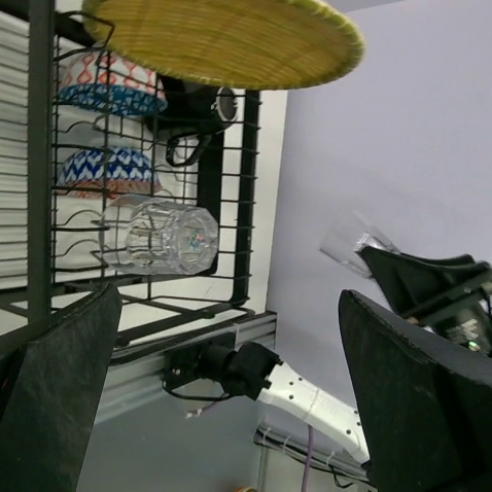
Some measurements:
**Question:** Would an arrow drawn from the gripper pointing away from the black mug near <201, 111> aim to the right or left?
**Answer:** right

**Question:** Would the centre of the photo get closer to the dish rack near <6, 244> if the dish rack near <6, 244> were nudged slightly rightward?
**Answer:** yes

